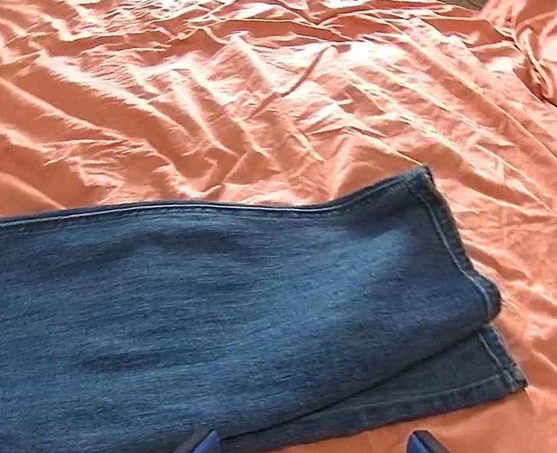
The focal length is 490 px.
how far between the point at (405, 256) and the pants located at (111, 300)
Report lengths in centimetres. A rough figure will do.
About 23 centimetres.

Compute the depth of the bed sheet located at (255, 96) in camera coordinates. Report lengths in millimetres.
Close to 561 millimetres.

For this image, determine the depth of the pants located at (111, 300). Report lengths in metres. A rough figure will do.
Roughly 0.34 metres from the viewpoint.

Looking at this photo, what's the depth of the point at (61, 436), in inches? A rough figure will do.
Approximately 10 inches.

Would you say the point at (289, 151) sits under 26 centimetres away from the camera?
no

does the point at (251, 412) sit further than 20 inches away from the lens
no

